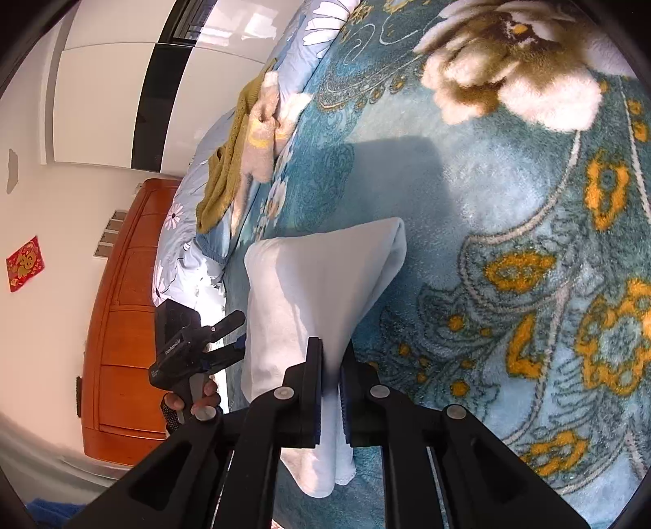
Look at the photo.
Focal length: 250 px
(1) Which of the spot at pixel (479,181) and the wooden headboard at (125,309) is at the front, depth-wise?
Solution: spot at pixel (479,181)
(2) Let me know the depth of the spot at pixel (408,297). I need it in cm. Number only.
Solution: 12.0
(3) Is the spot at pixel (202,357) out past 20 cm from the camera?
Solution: yes
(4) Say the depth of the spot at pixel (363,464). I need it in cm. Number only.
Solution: 12.4
